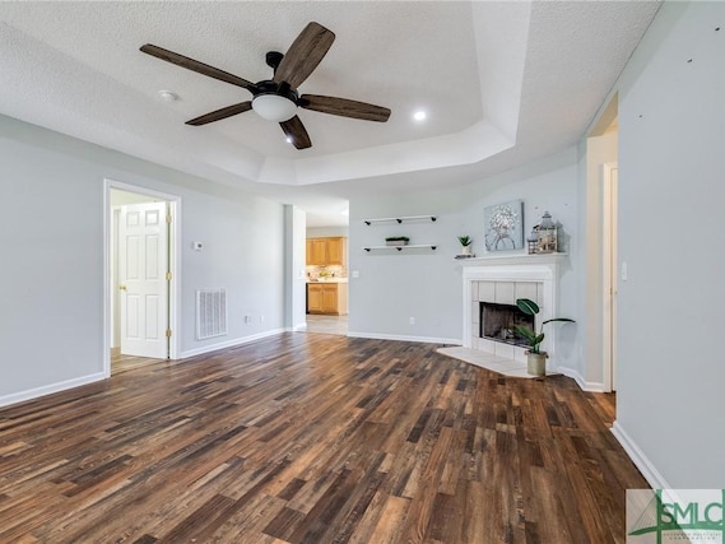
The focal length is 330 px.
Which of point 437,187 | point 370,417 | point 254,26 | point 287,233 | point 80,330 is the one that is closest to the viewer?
point 254,26

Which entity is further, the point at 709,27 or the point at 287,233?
the point at 287,233

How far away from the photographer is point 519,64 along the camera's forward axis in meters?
2.26

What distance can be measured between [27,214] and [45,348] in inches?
49.8

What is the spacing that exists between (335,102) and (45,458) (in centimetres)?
306

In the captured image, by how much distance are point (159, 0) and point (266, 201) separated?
13.6 feet

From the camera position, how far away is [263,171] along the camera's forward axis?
15.7 feet

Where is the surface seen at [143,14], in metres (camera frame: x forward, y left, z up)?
(2.02, 1.39, 1.63)

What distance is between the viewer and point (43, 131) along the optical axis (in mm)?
3003

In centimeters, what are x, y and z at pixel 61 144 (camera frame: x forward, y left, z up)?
(313, 298, 126)

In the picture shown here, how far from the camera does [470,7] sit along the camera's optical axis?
80.5 inches

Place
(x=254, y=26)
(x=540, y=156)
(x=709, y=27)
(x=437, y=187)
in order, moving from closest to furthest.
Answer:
(x=709, y=27), (x=254, y=26), (x=540, y=156), (x=437, y=187)

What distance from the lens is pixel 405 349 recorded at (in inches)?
195

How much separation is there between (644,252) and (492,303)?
2890 millimetres

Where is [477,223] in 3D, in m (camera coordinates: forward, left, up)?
(4.97, -1.69, 0.72)

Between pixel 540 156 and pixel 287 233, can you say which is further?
pixel 287 233

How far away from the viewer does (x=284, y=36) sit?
2.27 m

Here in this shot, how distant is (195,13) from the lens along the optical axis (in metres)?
2.04

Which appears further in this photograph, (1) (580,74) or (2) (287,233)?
(2) (287,233)

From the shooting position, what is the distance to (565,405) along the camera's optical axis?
287 centimetres

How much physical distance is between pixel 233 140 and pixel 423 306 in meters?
3.75

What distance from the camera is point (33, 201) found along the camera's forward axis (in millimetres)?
2937

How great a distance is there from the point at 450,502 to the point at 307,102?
2717 mm
